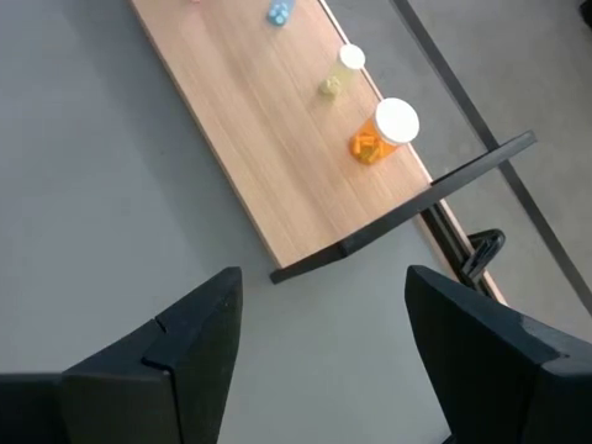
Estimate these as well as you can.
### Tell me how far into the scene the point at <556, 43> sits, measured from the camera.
188.7cm

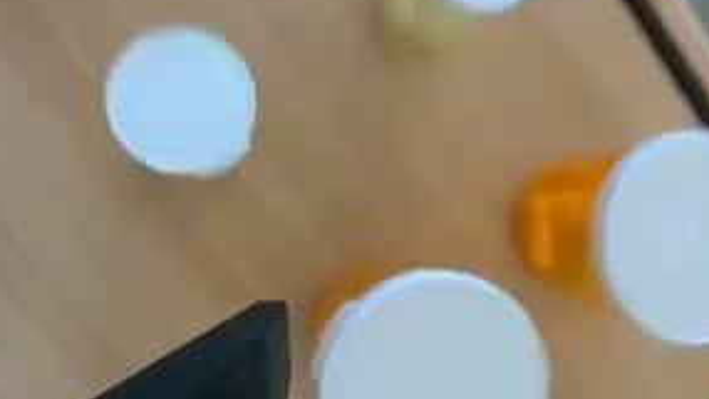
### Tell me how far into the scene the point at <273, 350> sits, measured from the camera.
10.0cm

